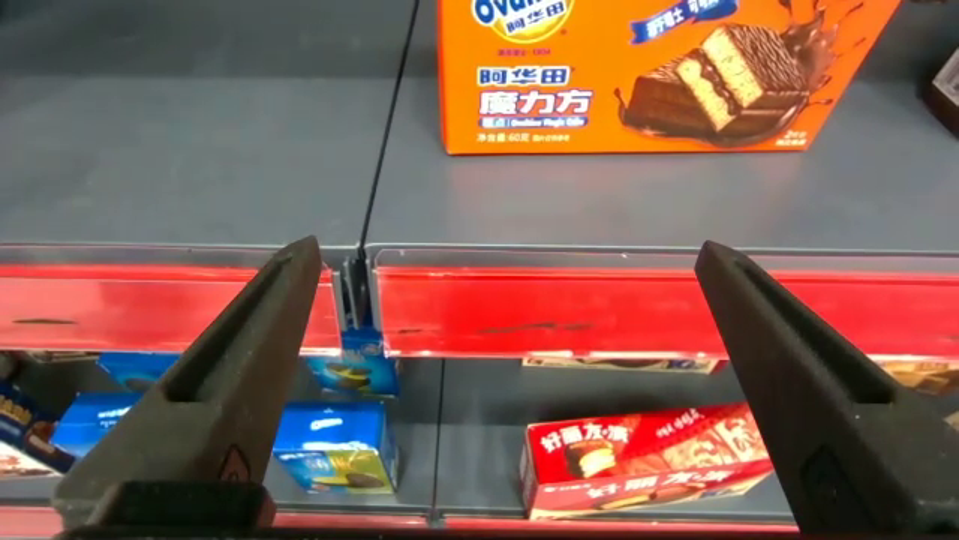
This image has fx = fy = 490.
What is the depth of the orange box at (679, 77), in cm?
21.0
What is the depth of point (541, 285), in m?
0.197
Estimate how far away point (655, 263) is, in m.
0.195
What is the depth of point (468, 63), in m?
0.203
